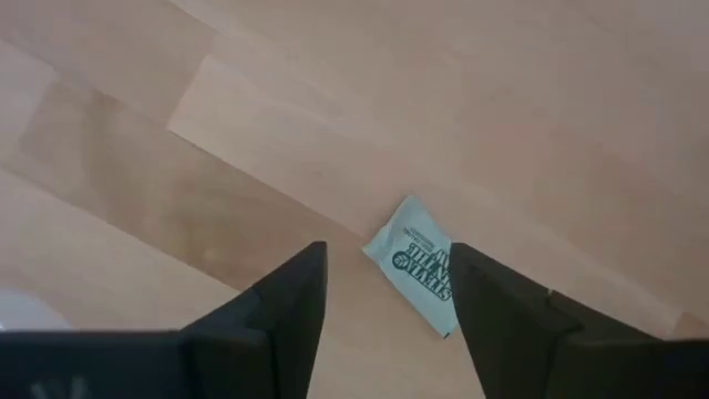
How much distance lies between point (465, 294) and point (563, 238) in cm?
11.2

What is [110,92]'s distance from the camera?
0.153 meters

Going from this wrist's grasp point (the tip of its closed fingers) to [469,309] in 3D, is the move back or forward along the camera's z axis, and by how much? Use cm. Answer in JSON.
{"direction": "back", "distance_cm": 2.1}

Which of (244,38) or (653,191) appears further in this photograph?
(653,191)

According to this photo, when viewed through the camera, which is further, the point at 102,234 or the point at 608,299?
the point at 608,299

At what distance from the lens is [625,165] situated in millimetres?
174

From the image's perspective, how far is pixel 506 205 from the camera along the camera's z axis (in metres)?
0.170

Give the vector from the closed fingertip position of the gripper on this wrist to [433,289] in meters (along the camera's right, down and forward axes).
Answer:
(0.026, 0.024, 0.061)

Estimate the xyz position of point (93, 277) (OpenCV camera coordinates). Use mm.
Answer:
(-115, 34, 157)

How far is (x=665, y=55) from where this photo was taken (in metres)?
0.172

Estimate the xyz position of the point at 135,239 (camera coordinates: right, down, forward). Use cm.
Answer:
(-9.6, 1.8, 15.7)

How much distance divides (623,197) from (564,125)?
0.047 metres

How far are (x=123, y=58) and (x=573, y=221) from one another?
0.217 m

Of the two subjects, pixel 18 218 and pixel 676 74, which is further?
pixel 676 74

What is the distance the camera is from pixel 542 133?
0.557ft

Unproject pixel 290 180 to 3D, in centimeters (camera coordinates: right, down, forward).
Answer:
(-2.9, -0.9, 16.1)

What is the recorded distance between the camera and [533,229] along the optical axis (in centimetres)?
17.2

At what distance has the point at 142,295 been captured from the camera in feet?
0.521

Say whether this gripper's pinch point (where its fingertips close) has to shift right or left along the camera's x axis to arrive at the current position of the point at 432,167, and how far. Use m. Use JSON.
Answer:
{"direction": "right", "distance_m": 0.025}

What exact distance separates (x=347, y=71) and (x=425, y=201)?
0.225ft

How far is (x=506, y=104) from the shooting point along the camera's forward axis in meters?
0.167

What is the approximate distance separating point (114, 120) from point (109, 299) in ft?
0.258

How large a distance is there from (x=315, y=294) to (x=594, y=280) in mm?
159

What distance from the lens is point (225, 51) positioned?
156 mm

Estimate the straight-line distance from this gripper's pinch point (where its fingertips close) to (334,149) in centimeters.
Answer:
7.0
